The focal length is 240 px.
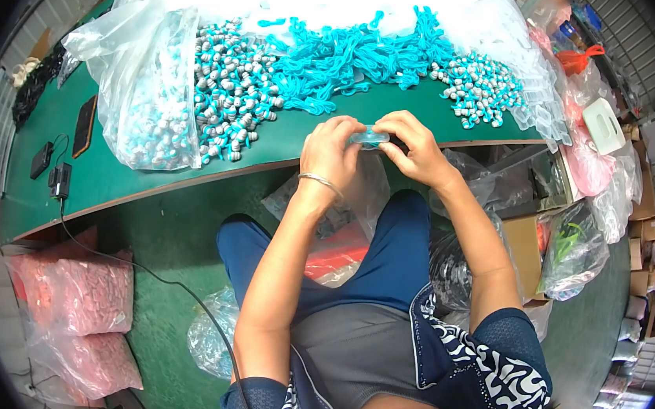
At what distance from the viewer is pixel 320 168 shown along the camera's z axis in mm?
288

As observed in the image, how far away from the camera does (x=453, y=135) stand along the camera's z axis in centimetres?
36.3

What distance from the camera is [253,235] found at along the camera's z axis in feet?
1.762

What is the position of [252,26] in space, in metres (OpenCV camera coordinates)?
(-0.140, -0.324, 0.336)

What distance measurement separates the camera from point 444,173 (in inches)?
12.37

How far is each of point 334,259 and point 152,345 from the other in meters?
1.267

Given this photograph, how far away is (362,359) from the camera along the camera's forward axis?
260mm

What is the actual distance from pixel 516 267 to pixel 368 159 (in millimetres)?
800

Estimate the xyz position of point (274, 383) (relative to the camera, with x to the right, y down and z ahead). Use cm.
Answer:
(-6.1, 19.9, 21.0)

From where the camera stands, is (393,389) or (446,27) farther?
(446,27)

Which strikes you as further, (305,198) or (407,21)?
(407,21)

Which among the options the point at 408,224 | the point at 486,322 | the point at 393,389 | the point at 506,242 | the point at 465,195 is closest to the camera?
the point at 393,389

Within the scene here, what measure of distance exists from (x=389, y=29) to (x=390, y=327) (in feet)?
1.693

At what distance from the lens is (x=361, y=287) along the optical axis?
46.8 cm

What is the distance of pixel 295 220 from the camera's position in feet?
0.955

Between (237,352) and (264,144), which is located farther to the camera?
(264,144)

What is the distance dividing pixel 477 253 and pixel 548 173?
63.4 centimetres

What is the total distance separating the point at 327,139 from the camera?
0.287 meters

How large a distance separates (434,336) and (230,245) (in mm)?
457

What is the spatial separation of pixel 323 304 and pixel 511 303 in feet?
1.063

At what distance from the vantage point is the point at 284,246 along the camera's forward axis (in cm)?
28.8

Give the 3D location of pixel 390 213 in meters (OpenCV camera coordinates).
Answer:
(0.158, 0.021, 0.590)

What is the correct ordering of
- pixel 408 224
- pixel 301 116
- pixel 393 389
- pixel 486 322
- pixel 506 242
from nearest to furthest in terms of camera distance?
pixel 393 389 < pixel 486 322 < pixel 301 116 < pixel 408 224 < pixel 506 242
